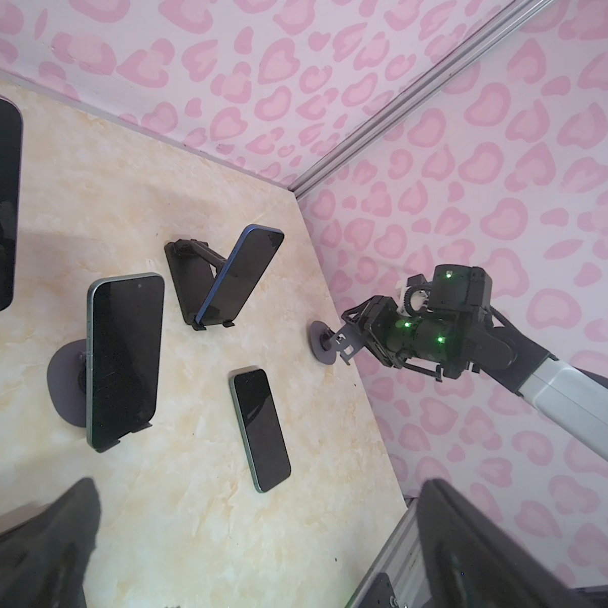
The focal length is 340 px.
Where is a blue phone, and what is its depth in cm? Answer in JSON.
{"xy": [259, 241], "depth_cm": 39.9}
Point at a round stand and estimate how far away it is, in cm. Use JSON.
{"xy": [66, 366], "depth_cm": 32.9}
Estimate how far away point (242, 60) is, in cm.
51.9
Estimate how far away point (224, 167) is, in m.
0.660
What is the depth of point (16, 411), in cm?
29.0
